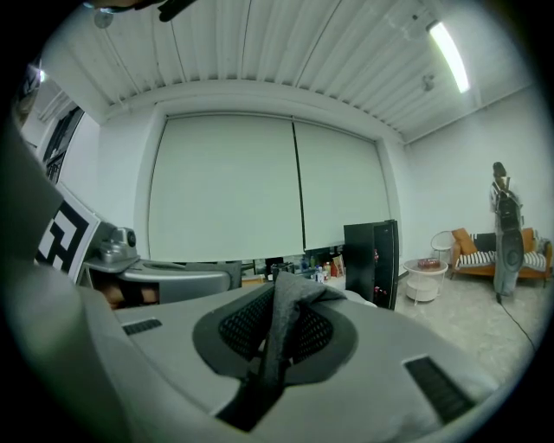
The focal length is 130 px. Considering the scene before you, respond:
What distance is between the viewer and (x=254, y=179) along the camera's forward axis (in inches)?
53.76

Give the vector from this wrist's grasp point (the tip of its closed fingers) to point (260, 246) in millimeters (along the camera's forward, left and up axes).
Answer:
(1219, 172, -223)

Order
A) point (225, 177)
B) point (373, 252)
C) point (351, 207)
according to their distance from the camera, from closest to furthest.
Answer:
1. point (373, 252)
2. point (225, 177)
3. point (351, 207)

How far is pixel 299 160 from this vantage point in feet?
4.956

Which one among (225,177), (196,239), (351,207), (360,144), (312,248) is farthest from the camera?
(360,144)

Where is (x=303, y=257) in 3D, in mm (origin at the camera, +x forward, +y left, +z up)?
(1846, -380, -555)

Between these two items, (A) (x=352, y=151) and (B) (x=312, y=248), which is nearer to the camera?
(B) (x=312, y=248)

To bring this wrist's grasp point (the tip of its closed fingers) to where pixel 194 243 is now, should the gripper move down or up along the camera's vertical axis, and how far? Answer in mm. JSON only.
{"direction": "down", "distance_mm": 188}

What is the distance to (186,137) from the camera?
1.202 meters

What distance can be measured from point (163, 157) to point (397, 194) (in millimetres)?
3384

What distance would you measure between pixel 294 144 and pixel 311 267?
171.8cm

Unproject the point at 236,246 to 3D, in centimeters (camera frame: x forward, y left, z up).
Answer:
(127.0, 41.0, -27.0)

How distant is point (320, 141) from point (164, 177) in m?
2.003

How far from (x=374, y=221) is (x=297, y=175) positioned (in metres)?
1.416

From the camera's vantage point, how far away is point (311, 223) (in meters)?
1.480

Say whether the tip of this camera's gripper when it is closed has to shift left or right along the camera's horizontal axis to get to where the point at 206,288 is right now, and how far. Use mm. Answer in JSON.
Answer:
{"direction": "left", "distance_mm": 55}

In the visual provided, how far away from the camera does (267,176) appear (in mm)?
1399

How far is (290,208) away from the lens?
56.50 inches

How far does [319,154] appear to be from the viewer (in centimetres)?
159.7

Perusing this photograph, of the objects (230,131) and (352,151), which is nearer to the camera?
(230,131)

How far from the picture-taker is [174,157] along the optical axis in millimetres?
1160

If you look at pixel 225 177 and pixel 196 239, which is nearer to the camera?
pixel 196 239

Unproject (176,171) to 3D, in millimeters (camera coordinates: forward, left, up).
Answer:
(1163, 1098, 519)

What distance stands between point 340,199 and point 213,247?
1620mm

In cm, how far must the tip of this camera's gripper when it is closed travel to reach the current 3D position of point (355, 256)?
134.3

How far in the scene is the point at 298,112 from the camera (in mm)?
1454

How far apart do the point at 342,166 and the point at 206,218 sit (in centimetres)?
185.8
